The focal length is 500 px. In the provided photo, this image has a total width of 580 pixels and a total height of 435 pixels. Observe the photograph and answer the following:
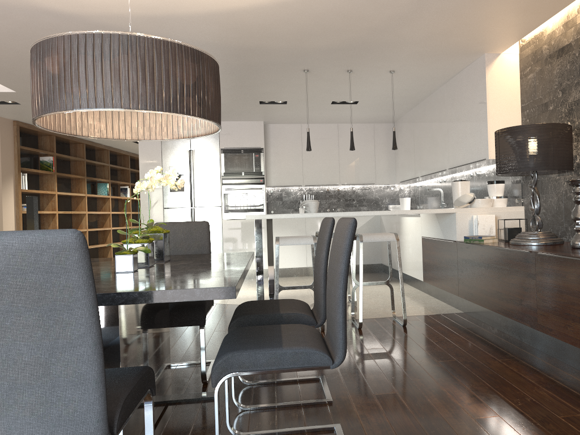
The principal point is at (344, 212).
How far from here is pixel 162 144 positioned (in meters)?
7.70

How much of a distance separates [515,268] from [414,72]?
2684 millimetres

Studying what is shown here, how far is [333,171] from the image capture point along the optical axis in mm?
8322

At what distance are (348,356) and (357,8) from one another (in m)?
2.52

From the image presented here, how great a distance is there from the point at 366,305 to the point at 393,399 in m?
2.71

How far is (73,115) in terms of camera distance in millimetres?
2041

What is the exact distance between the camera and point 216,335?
419cm

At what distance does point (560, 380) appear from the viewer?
281cm

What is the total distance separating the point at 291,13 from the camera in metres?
3.75

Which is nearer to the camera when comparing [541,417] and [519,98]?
[541,417]

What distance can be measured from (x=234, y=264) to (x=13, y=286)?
45.6 inches

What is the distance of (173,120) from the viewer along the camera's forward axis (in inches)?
87.1

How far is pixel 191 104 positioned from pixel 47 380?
1242mm

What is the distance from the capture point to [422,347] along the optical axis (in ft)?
11.8

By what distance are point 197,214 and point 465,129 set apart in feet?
14.4

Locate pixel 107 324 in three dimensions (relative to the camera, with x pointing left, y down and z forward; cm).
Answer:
(89, 42, 187)

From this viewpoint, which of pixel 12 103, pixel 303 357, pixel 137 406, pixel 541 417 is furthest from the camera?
pixel 12 103

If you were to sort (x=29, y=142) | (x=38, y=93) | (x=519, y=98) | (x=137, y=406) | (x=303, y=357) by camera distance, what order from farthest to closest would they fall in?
(x=29, y=142), (x=519, y=98), (x=38, y=93), (x=303, y=357), (x=137, y=406)

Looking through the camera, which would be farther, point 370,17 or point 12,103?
point 12,103

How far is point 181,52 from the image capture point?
2.08 m

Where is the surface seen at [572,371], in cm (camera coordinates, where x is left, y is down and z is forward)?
(-135, 95, 296)

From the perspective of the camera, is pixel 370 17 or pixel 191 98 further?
pixel 370 17

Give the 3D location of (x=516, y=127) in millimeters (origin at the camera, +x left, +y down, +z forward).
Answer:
(-1332, -661, 3856)
